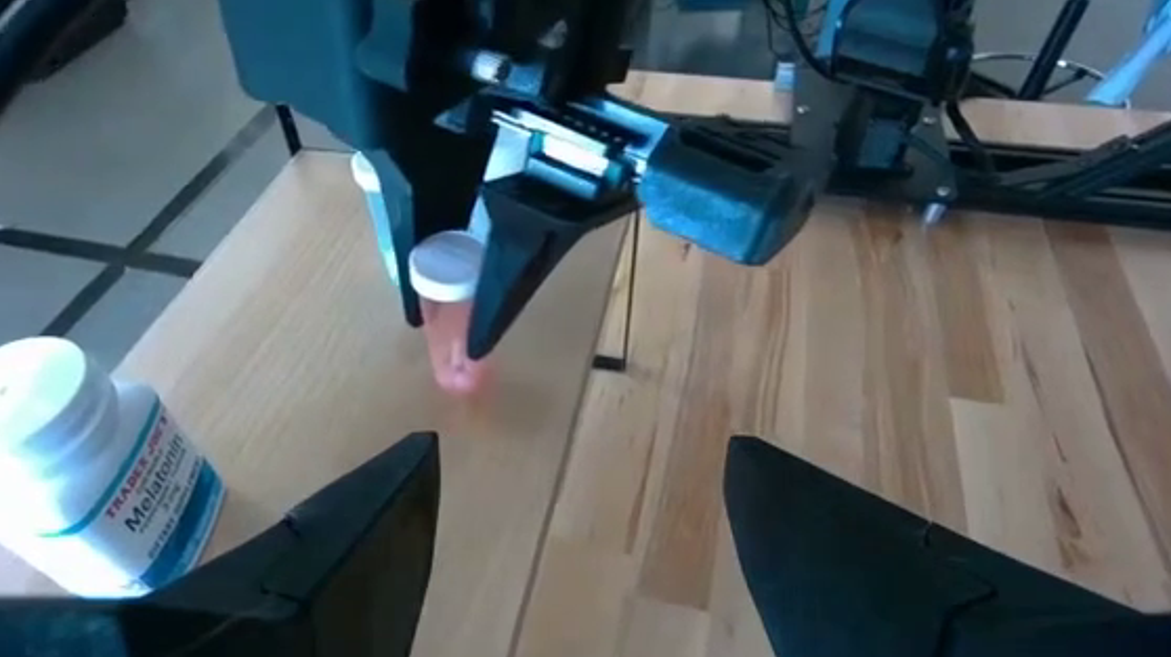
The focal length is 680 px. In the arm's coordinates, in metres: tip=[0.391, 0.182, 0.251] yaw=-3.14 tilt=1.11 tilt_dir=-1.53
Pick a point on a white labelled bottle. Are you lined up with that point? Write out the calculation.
White labelled bottle: at (57, 471)
Going straight down, the gripper lands: below the picture
Gap right in the picture: about -0.136 m
Gap up in the picture: about 0.034 m
Picture right, in the arm's axes = (cos(yaw), sin(yaw)) = (cos(-3.14), sin(-3.14)) = (-1.000, -0.002)
Picture up, in the arm's axes = (-sin(yaw), cos(yaw)) = (0.002, -1.000)
Move = gap right * picture right + gap up * picture up = -0.136 * (-1.000, -0.002) + 0.034 * (0.002, -1.000) = (0.136, -0.034) m
Goal = tip + move = (0.391, 0.182) + (0.136, -0.034) = (0.527, 0.148) m
Length of the move = sqrt(0.136^2 + (-0.034)^2) = 0.140 m
Lined up (within 0.02 m)? 0.140 >= 0.02, so no
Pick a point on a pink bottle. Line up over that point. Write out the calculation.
Pink bottle: at (456, 345)
Going straight down, the gripper lands: below the picture
Gap right in the picture: about -0.046 m
Gap up in the picture: about 0.112 m
Picture right, in the arm's axes = (cos(yaw), sin(yaw)) = (cos(-3.14), sin(-3.14)) = (-1.000, -0.002)
Picture up, in the arm's axes = (-sin(yaw), cos(yaw)) = (0.002, -1.000)
Move = gap right * picture right + gap up * picture up = -0.046 * (-1.000, -0.002) + 0.112 * (0.002, -1.000) = (0.046, -0.112) m
Goal = tip + move = (0.391, 0.182) + (0.046, -0.112) = (0.437, 0.070) m
Length of the move = sqrt(0.046^2 + (-0.112)^2) = 0.121 m
Lined up already (within 0.02 m)? 0.121 >= 0.02, so no
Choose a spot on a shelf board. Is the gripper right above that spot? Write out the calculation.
Shelf board: at (280, 345)
Going straight down, the gripper lands: below the picture
Gap right in the picture: about -0.129 m
Gap up in the picture: about 0.141 m
Picture right, in the arm's axes = (cos(yaw), sin(yaw)) = (cos(-3.14), sin(-3.14)) = (-1.000, -0.002)
Picture up, in the arm's axes = (-sin(yaw), cos(yaw)) = (0.002, -1.000)
Move = gap right * picture right + gap up * picture up = -0.129 * (-1.000, -0.002) + 0.141 * (0.002, -1.000) = (0.129, -0.141) m
Goal = tip + move = (0.391, 0.182) + (0.129, -0.141) = (0.520, 0.041) m
Length of the move = sqrt(0.129^2 + (-0.141)^2) = 0.191 m
Lined up (within 0.02 m)? 0.191 >= 0.02, so no
